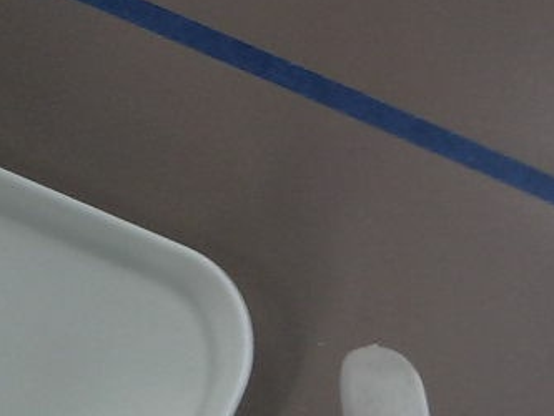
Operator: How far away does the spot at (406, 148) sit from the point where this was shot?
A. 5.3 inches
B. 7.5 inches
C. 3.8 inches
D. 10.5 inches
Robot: D
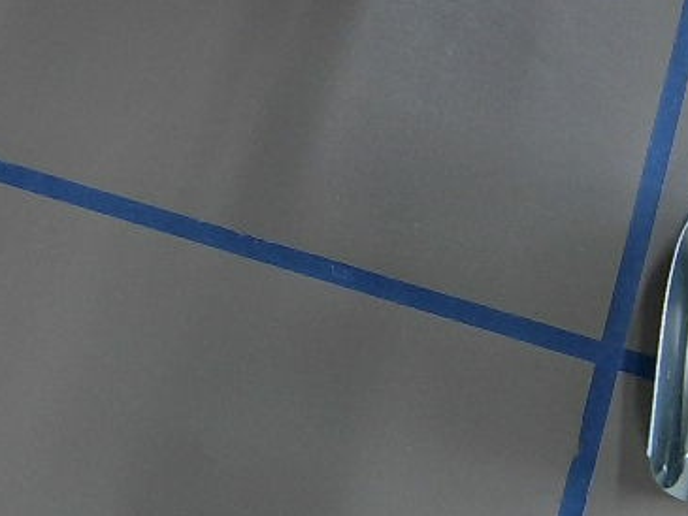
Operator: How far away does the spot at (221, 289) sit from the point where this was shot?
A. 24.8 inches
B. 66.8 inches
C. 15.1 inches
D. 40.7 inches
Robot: C
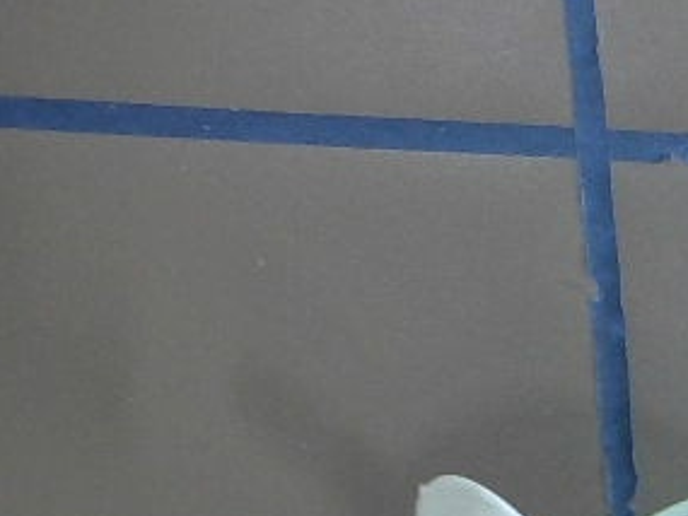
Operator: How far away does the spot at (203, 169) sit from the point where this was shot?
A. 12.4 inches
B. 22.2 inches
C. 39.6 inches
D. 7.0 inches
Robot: A
